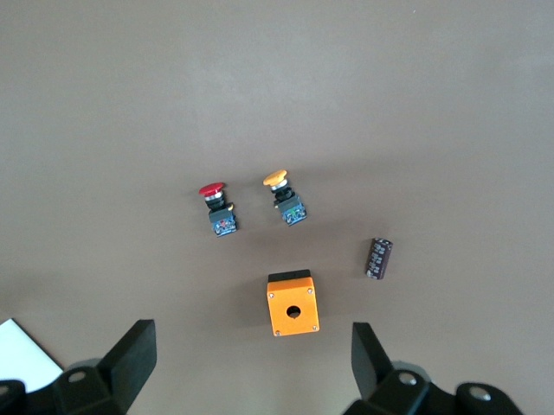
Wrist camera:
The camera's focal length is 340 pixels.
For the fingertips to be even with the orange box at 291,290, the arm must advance 0.332 meters.
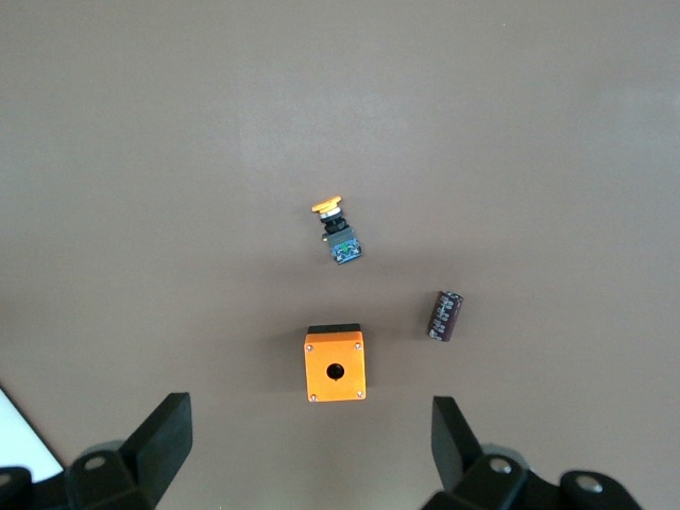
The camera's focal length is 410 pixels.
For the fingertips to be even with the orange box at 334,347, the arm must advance 0.328 meters.
